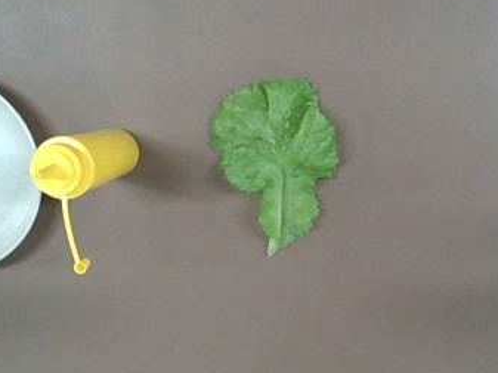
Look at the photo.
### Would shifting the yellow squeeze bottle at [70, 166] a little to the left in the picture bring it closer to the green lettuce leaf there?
No.

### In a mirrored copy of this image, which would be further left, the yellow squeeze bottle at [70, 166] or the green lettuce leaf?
The green lettuce leaf.

